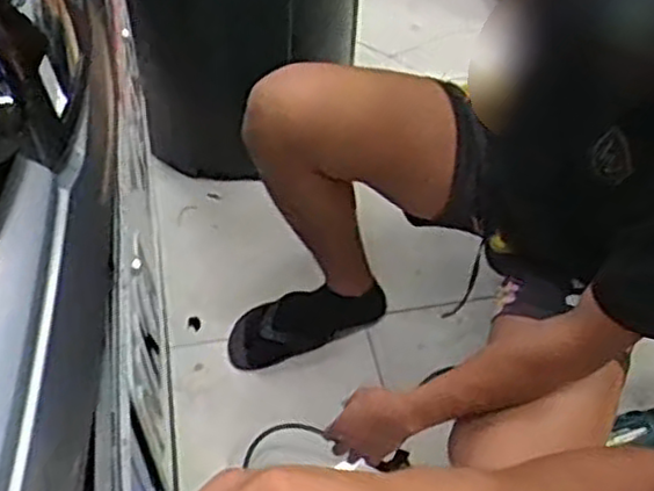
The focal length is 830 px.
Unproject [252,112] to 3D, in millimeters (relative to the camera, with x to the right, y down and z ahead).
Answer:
(-90, -162, 1024)

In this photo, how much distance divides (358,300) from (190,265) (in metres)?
0.306

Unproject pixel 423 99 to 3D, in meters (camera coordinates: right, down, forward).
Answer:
(0.118, -0.178, 1.014)

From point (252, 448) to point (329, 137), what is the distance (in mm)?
474

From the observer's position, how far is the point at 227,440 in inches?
49.87

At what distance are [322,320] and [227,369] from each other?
0.551ft

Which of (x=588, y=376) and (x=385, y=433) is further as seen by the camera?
(x=385, y=433)

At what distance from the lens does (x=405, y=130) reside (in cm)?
103.6

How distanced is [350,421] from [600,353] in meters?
0.336

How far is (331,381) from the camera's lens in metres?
1.302

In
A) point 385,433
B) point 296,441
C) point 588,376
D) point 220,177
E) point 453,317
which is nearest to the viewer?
point 588,376

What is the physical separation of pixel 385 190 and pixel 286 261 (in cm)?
33.6

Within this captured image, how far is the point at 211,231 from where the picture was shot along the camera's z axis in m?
1.468

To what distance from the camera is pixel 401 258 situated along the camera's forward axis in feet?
4.520

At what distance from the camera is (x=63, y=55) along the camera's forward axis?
1.423 feet

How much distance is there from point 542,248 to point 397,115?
28.3 centimetres

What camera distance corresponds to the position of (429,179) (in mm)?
1091

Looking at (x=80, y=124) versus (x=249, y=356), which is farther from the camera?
(x=249, y=356)

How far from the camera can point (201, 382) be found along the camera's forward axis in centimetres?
128.3

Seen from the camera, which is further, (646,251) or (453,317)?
(453,317)

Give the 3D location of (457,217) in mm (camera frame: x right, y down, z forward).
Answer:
(181, -39, 1145)

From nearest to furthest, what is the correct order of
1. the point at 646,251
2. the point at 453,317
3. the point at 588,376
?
the point at 646,251 → the point at 588,376 → the point at 453,317

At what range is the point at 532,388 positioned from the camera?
3.088 ft
